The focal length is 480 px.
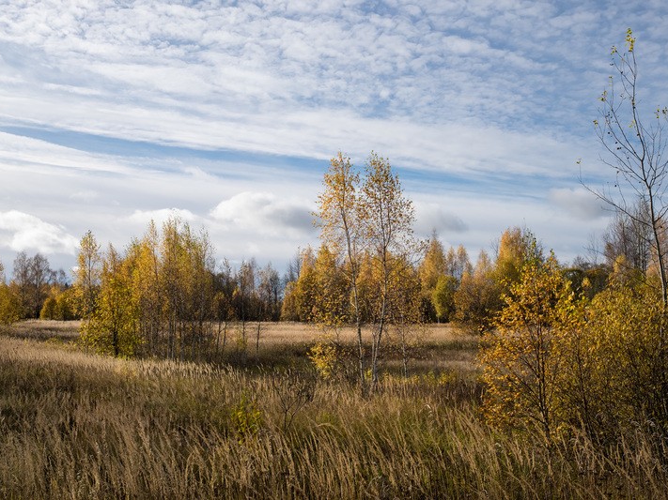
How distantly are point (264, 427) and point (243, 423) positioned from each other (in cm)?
51

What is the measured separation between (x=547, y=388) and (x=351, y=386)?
705 centimetres

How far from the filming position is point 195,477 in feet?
18.8

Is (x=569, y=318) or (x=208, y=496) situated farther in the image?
(x=569, y=318)

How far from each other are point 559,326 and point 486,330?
117cm

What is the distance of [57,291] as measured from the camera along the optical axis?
75240 mm

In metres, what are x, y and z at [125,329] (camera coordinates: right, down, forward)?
(-11.06, 4.25, 25.60)

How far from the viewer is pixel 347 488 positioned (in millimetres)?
4474

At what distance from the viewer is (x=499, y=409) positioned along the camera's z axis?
7.57 m

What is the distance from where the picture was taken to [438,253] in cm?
6847

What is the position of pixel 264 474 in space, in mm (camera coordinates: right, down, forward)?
(-715, 2316, 4936)

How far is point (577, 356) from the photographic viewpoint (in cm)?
696

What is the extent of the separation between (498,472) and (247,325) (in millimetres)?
50724

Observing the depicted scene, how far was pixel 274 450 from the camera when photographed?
6.12 m

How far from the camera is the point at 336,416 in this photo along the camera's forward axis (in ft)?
25.1

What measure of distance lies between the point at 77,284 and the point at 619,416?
1481 inches

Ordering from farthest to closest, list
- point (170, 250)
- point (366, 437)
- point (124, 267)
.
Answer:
1. point (124, 267)
2. point (170, 250)
3. point (366, 437)

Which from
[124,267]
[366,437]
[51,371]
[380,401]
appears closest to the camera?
[366,437]

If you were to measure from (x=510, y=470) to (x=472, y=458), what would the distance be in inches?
14.0

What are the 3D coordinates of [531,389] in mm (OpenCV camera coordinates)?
(3032, 2151, 7253)

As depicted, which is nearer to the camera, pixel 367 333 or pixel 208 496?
pixel 208 496

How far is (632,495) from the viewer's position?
172 inches

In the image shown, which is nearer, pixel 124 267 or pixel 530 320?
pixel 530 320
